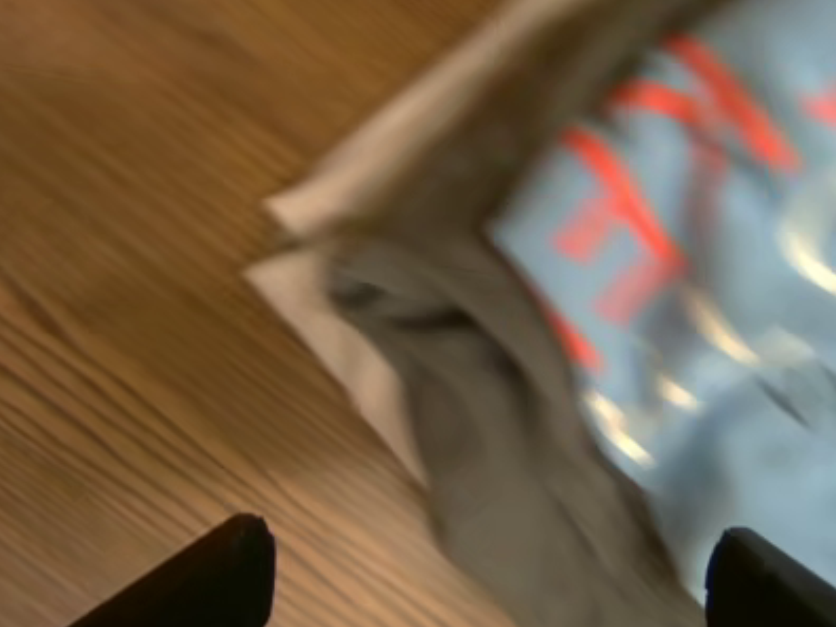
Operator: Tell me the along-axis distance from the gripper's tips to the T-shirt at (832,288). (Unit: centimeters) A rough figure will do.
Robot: 11 centimeters or so.
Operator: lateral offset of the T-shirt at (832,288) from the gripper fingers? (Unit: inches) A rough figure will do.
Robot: Should be 4 inches to the right.
